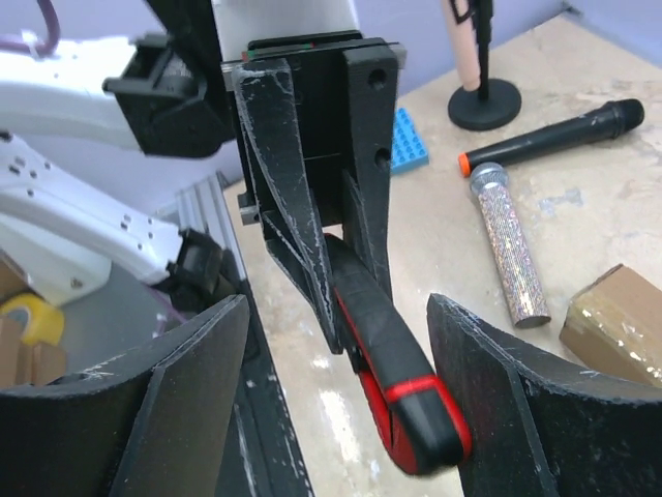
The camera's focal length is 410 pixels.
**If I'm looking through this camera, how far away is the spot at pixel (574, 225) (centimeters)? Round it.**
Around 51 centimeters.

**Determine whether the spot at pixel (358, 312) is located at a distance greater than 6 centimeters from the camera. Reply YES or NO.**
YES.

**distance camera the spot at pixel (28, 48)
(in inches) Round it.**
Around 11 inches.

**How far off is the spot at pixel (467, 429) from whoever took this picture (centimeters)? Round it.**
Around 10 centimeters.

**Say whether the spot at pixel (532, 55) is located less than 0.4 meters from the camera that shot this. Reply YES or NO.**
NO.

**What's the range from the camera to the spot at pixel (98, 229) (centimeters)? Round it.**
Around 42 centimeters.

